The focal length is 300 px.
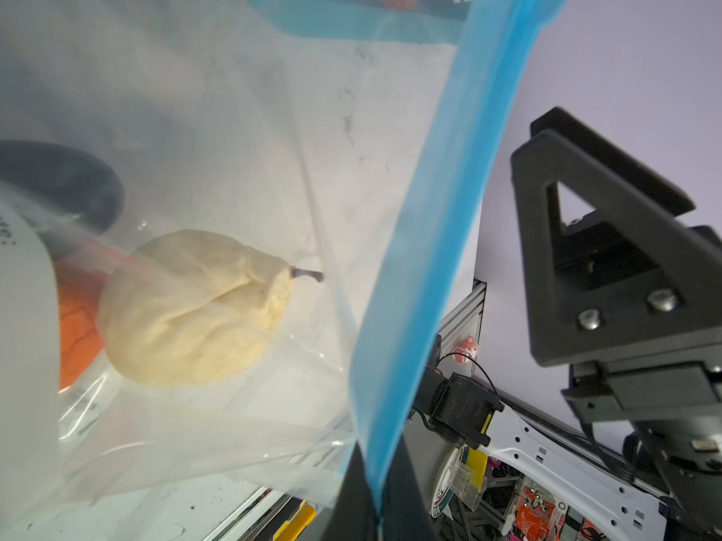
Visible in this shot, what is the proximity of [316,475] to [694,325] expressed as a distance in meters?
0.410

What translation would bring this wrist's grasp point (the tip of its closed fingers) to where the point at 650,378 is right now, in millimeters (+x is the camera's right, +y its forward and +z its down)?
(93, 3, -15)

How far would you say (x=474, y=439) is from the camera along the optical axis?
0.397 meters

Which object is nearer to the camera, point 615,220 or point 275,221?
point 615,220

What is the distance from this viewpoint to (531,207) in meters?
0.107

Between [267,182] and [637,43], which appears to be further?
[637,43]

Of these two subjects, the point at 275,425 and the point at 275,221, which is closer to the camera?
the point at 275,221

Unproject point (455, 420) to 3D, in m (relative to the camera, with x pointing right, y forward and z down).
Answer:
(0.135, 0.420, 0.197)

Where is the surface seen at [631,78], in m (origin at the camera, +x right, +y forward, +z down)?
(0.410, 0.426, -0.272)

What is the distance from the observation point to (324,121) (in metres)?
0.275

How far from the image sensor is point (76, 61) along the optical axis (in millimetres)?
163

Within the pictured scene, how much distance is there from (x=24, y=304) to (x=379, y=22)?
1.082 ft

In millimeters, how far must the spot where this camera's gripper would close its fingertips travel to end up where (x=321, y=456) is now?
342

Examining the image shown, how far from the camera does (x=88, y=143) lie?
17.4cm

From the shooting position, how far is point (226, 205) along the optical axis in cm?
23.4

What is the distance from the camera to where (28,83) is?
6.07 inches

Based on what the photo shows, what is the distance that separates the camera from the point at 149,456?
242mm

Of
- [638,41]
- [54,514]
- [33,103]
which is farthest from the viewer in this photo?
[638,41]

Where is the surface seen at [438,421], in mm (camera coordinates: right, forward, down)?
(115, 437, 205)

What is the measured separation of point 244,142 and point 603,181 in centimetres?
22.3

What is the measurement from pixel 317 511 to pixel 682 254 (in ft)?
1.526

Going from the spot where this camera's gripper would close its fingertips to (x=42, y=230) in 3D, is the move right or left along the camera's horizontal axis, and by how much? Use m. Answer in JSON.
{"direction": "left", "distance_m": 0.171}

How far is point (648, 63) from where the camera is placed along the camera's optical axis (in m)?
0.409

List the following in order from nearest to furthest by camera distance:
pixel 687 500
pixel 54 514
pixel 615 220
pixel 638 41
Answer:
1. pixel 615 220
2. pixel 687 500
3. pixel 54 514
4. pixel 638 41

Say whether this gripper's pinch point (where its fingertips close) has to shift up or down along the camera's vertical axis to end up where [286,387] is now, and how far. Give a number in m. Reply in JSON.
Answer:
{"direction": "down", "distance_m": 0.064}

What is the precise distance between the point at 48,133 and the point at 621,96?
2.142 ft

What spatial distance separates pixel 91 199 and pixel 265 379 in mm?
191
